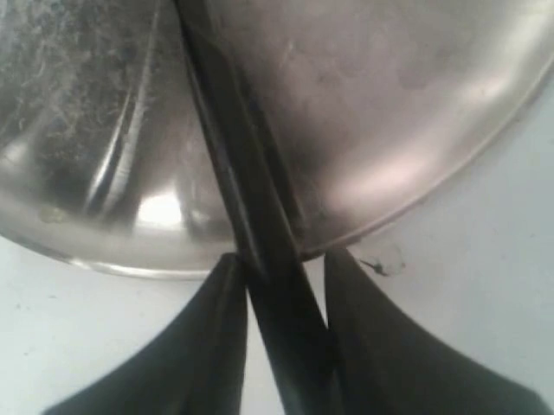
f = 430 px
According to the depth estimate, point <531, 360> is 0.151m from the camera.
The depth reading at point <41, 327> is 0.173m.
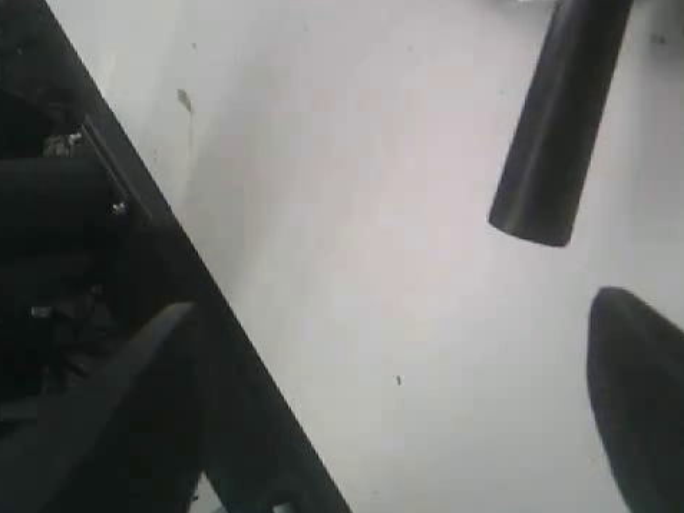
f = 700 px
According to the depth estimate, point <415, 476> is 0.296m from the camera.
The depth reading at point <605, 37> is 0.158m.
